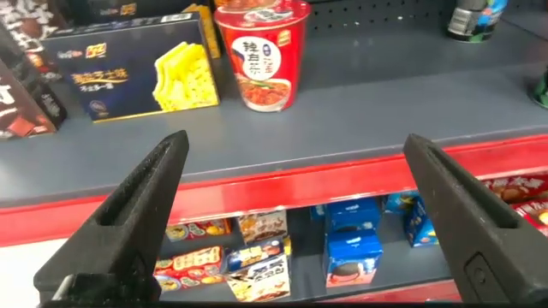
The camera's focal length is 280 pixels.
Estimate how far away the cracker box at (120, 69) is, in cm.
30.7
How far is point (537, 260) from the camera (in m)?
0.07
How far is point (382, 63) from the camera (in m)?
0.39
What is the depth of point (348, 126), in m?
0.29
